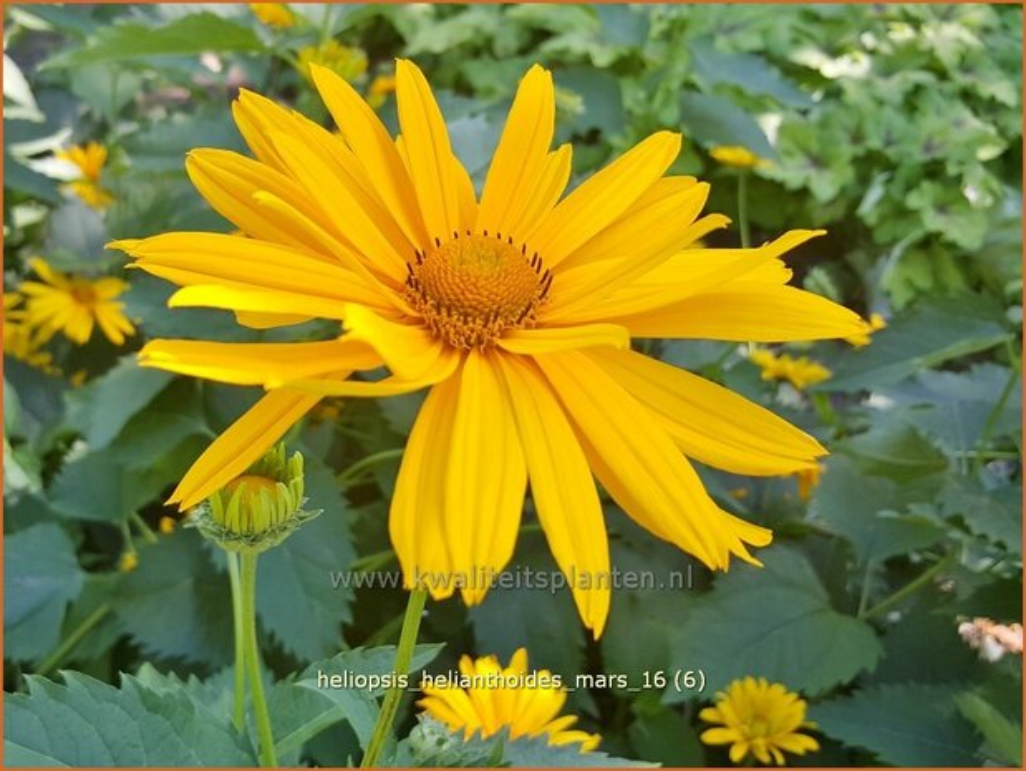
Operator: Give the depth of the large yellow flower seen at (488, 327) relative to the camera. Round it.
Robot: It's 19 centimetres away.
Operator: camera to the green leaf seen at (161, 40) longer than camera to the yellow petal seen at (561, 489)? Return a boolean.
Robot: true
Operator: From the camera, how far is the flower disc florets seen at (476, 287)? Round it.
Robot: Its depth is about 19 centimetres.
Operator: Camera distance of pixel (564, 493)? Round it.
Robot: Estimated at 18 centimetres.
Operator: Where along the depth axis is pixel (509, 610), counting from the camera? Round it.
Robot: 30 centimetres from the camera.
Operator: From where this photo was taken, how far away is pixel (690, 417)? Round it.
Robot: I'd say 18 centimetres.
